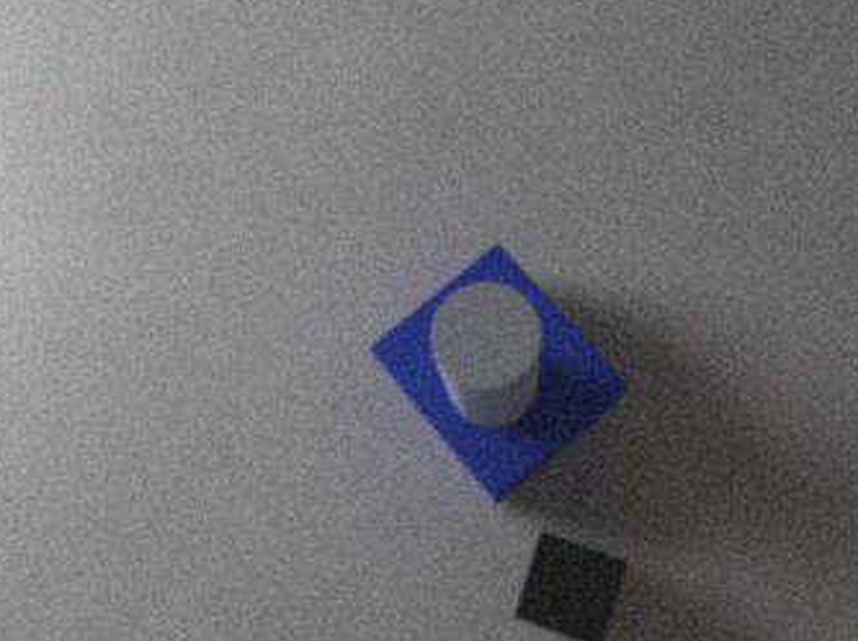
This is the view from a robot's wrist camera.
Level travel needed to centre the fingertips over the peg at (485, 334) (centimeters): 8
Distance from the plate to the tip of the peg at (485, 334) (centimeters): 7
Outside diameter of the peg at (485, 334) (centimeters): 3
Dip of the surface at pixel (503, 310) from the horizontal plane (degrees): 0
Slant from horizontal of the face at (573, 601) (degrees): 0
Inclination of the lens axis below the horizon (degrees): 74
